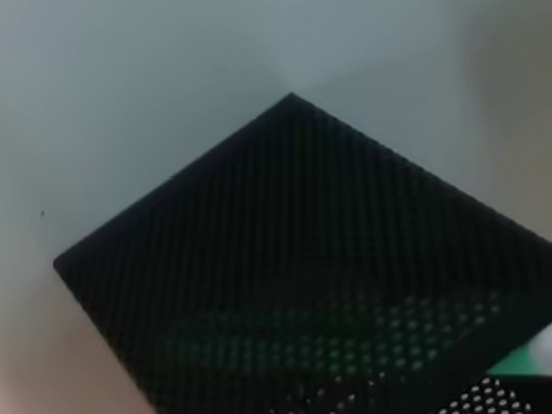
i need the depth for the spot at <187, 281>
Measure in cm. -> 22.8 centimetres.
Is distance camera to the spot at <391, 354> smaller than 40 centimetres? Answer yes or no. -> Yes.
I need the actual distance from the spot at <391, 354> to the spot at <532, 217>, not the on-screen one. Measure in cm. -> 14.2 centimetres.
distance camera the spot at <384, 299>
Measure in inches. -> 7.8 inches.
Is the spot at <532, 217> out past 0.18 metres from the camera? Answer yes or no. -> Yes.
